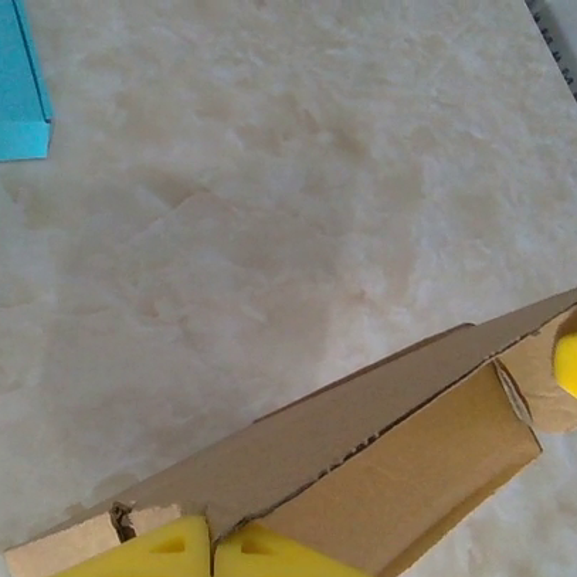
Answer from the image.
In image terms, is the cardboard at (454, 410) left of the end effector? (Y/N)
N
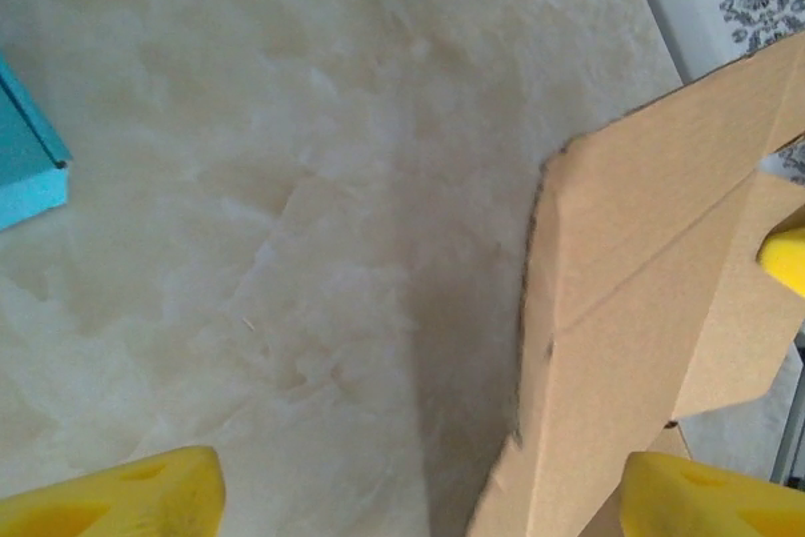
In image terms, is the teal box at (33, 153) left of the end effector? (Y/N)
Y
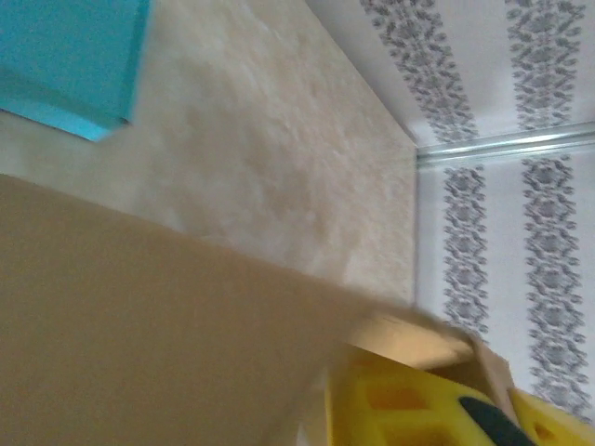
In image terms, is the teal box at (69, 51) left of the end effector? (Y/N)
Y
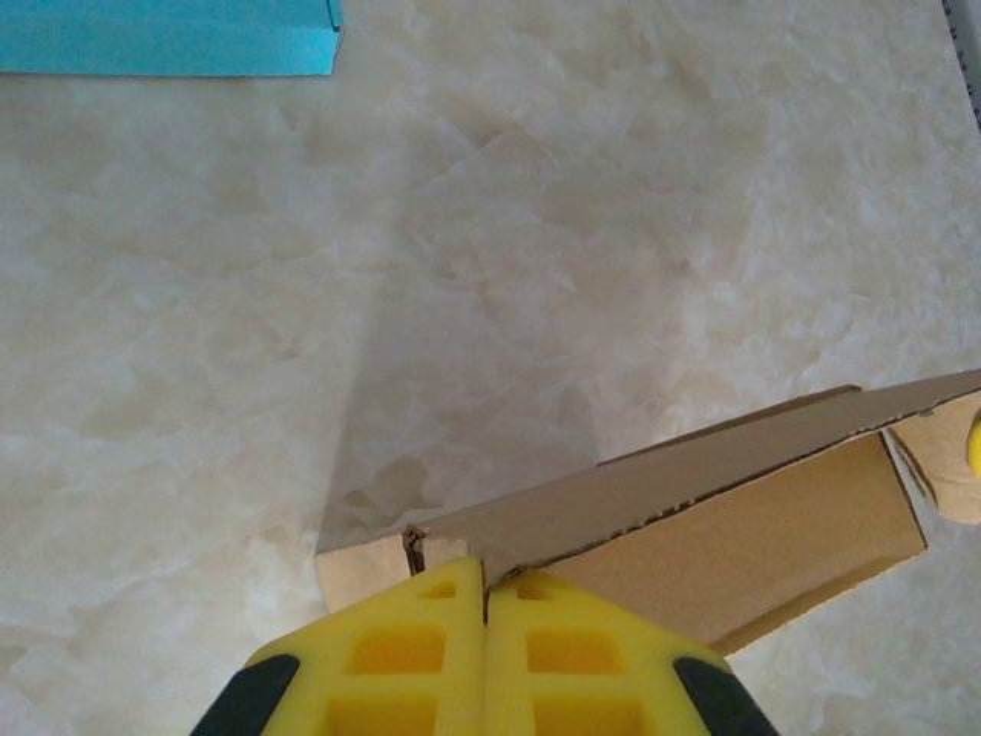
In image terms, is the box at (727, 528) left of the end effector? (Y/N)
N
